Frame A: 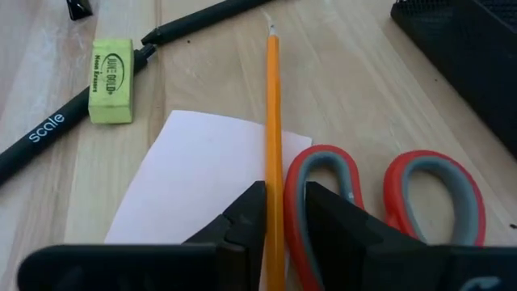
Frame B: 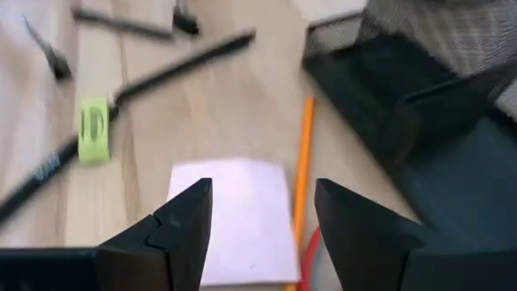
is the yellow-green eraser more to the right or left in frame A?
left
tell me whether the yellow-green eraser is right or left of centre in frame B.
left
